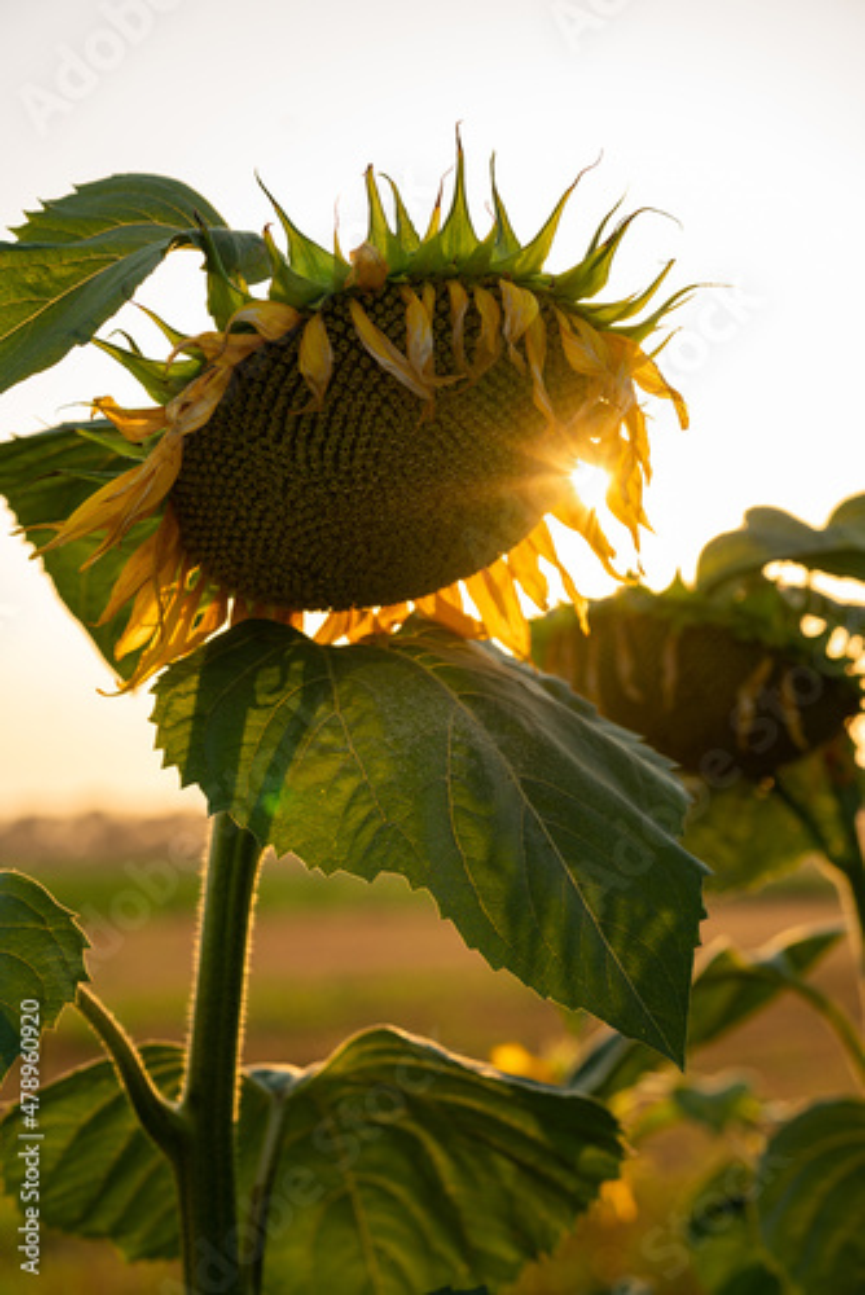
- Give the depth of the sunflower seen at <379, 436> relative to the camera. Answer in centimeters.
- 86.3 cm.
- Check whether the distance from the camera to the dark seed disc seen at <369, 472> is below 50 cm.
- No.
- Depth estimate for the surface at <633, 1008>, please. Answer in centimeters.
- 82.3 cm.
